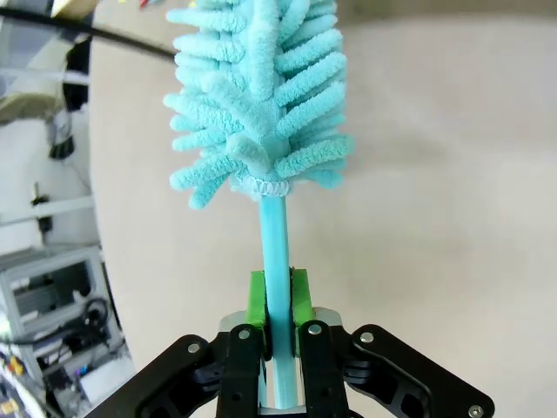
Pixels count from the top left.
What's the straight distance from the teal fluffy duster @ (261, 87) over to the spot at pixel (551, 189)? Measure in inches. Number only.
8.2
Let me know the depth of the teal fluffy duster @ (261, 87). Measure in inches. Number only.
3.9
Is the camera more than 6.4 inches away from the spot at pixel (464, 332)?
yes
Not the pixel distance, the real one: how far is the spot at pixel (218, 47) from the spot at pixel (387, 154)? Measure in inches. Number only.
5.7
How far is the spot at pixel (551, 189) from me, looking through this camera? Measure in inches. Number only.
6.4
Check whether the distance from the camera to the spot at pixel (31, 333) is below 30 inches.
no
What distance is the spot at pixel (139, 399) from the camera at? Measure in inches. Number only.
3.0
